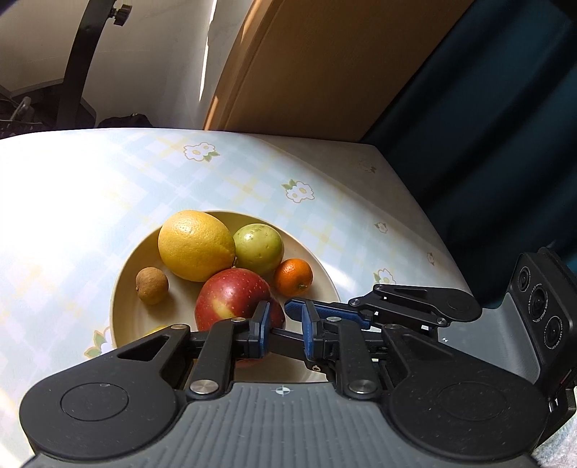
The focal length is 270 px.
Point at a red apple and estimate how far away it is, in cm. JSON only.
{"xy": [231, 295], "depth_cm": 15.8}
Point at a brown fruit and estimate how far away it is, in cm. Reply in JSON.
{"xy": [152, 285], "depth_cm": 17.9}
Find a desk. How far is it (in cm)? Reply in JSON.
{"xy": [252, 173], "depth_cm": 33.2}
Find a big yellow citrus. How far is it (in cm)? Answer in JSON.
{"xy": [197, 245], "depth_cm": 18.3}
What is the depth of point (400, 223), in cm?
42.5
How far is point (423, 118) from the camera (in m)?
0.470
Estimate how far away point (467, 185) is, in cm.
45.1
